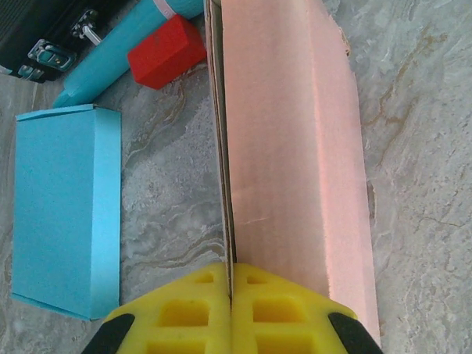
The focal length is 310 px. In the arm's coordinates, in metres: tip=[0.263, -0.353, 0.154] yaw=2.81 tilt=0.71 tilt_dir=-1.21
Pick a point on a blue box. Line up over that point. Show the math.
Blue box: pixel (68, 147)
Going straight down, the gripper lands at: (324, 231)
Error right in the picture ≈ -0.234 m
Error up in the picture ≈ 0.071 m
Picture right, in the arm's axes = (cos(yaw), sin(yaw)) = (cos(2.81), sin(2.81)) = (-0.946, 0.326)
Picture up, in the arm's axes = (-sin(yaw), cos(yaw)) = (-0.326, -0.946)
Move = error right × picture right + error up × picture up = -0.234 × (-0.946, 0.326) + 0.071 × (-0.326, -0.946) = (0.198, -0.143) m
Target = tip + move = (0.263, -0.353) + (0.198, -0.143) = (0.461, -0.496) m
Length of the move = √(0.198² + (-0.143)²) = 0.244 m
Lined up before the move (within 0.02 m)? 0.244 ≥ 0.02, so no
